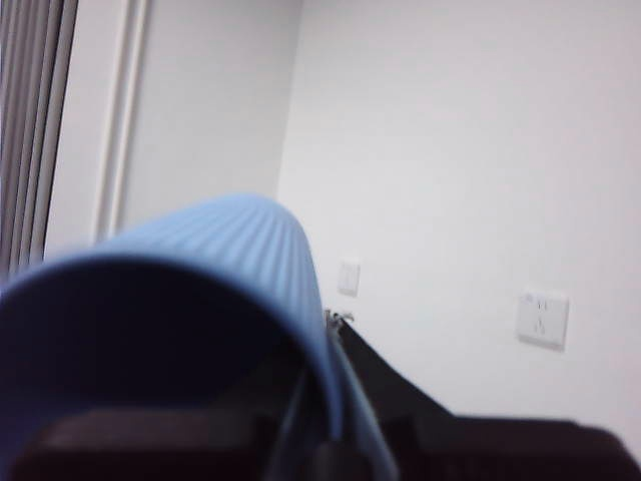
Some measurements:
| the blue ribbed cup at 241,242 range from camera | 119mm |
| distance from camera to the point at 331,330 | 118mm |
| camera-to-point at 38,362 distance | 119mm |
